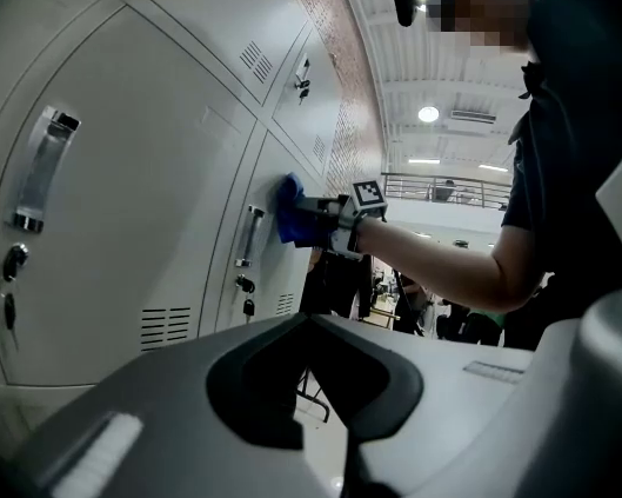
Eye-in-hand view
camera to the spot at <401, 151> distance pls
~183.6 inches.
Which is further into the scene, the spot at <247, 123> or the spot at <189, 130>?
The spot at <247, 123>.
please estimate depth for the spot at <425, 93>
~115.5 inches.
what depth is the spot at <162, 168> at
~5.9 inches.
how far between the spot at <381, 245> and the spot at <176, 117>
~14.8 inches.
